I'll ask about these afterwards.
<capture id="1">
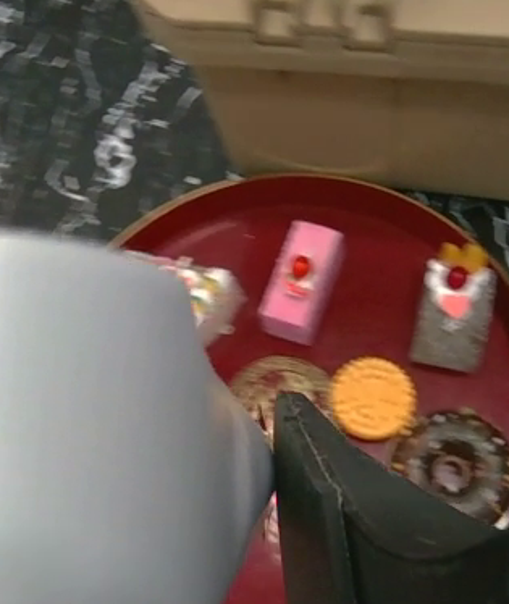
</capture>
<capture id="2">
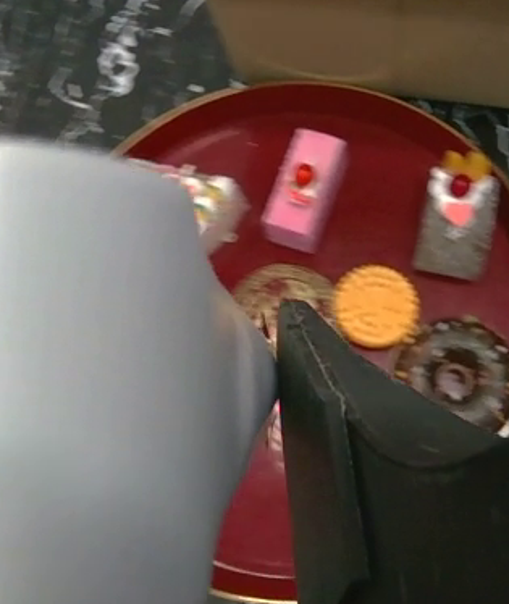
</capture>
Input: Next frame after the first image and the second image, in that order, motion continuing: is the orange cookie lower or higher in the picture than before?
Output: higher
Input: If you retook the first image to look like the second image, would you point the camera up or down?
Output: down
